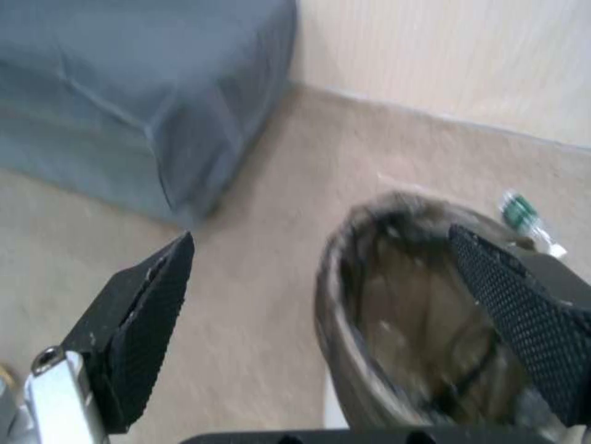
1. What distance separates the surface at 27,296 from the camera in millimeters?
592 mm
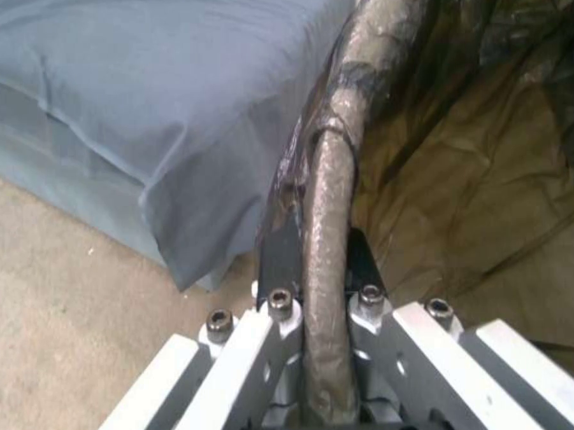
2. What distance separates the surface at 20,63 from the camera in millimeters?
432 mm
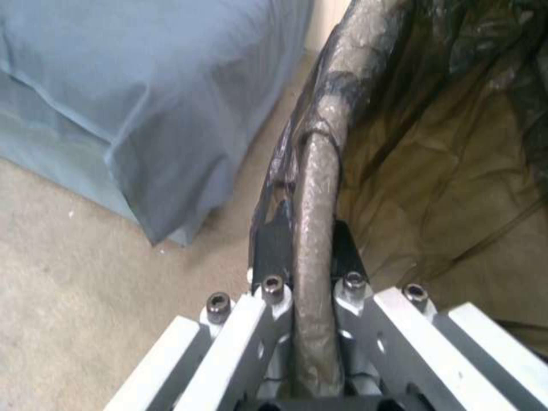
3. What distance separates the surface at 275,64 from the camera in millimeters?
584 mm
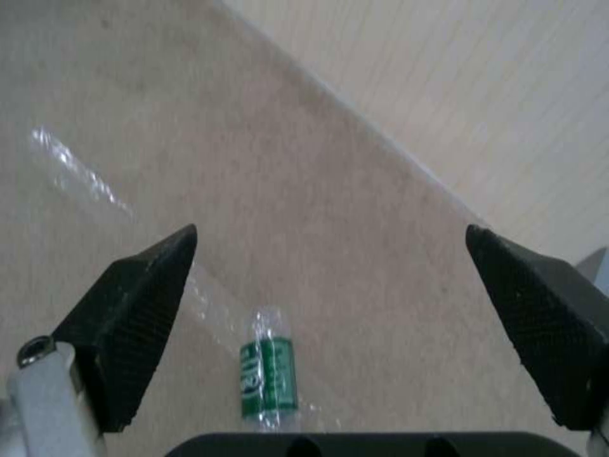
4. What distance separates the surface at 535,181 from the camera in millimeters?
541 mm
